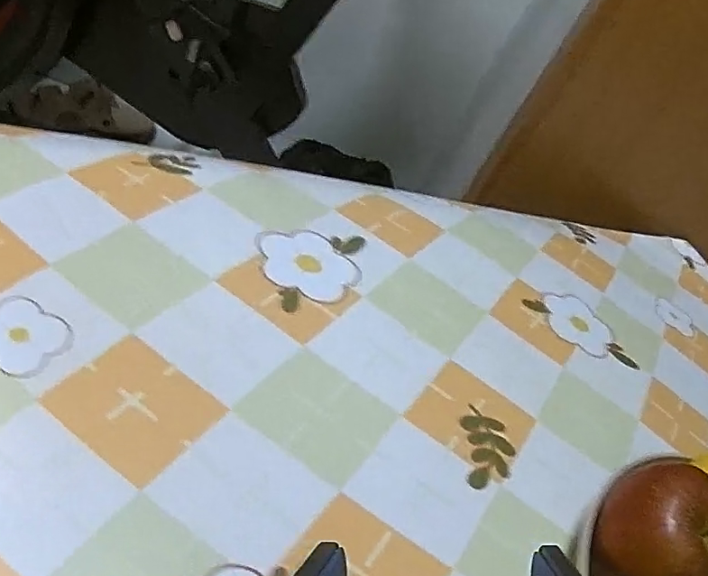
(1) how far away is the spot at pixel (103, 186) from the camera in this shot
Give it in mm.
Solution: 345 mm
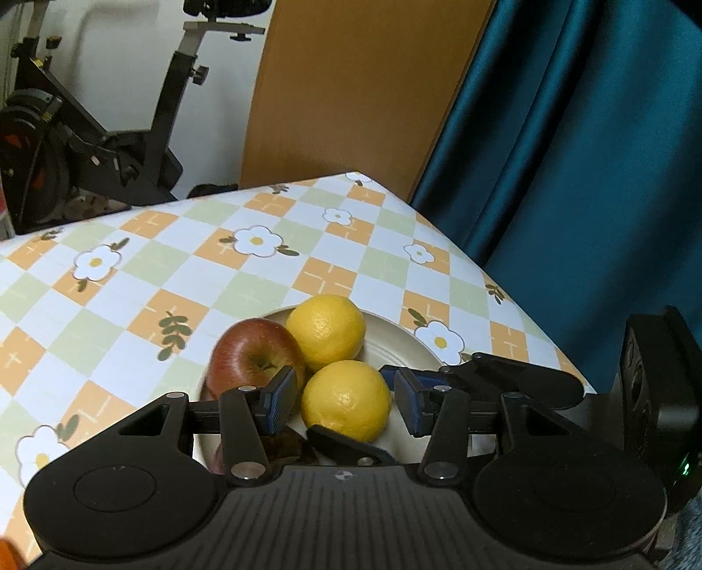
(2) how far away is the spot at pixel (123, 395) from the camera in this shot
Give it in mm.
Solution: 193 mm
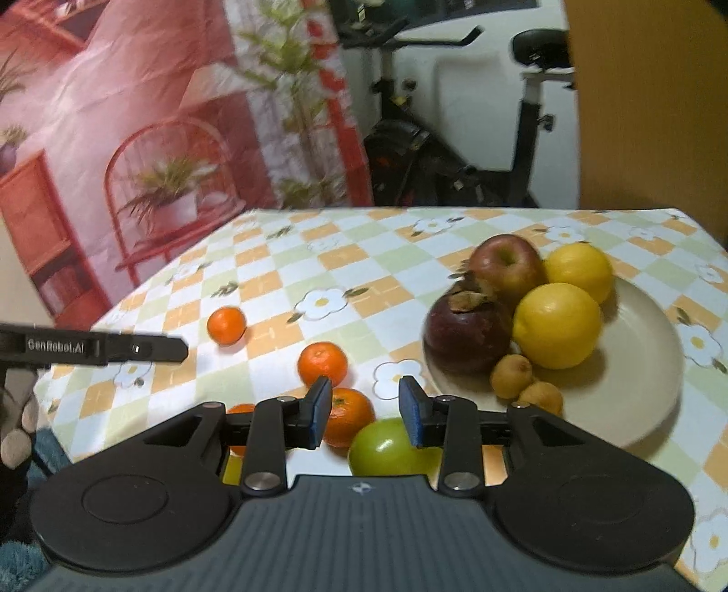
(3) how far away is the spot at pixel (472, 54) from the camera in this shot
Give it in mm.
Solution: 1020 mm
